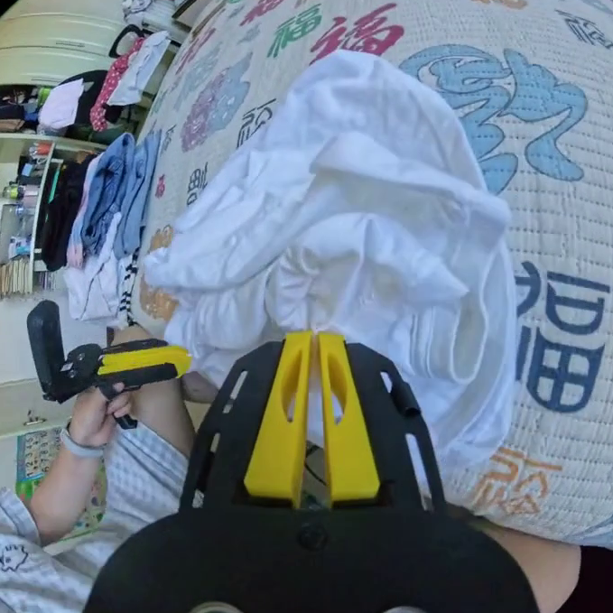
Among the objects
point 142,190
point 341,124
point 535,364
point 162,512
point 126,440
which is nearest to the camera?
point 535,364

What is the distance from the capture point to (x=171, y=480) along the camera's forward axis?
1.157ft

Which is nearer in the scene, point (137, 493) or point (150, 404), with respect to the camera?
point (137, 493)

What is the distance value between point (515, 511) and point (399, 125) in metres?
0.34

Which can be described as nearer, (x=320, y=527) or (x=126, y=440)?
(x=320, y=527)

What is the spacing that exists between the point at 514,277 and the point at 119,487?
629 millimetres

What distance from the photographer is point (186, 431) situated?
0.47 m

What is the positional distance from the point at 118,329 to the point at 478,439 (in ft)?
2.49

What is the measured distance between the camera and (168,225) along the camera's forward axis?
462 millimetres

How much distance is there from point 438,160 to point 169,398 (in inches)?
23.05

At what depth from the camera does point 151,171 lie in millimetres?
530

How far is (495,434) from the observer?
13.5 cm

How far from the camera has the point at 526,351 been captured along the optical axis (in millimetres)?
134

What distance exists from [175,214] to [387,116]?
40.9 centimetres

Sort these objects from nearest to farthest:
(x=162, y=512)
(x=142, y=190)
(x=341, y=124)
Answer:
(x=341, y=124) → (x=162, y=512) → (x=142, y=190)

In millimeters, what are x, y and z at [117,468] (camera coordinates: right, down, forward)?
(-366, 288, 340)

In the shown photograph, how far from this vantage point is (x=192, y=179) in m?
0.40

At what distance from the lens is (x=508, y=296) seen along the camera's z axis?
0.443ft

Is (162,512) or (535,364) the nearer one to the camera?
(535,364)

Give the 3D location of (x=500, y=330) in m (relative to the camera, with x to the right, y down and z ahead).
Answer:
(0.127, 0.012, 0.136)

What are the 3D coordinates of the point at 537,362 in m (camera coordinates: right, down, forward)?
(0.160, 0.033, 0.128)

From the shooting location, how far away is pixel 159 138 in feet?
1.75

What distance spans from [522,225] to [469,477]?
0.643ft
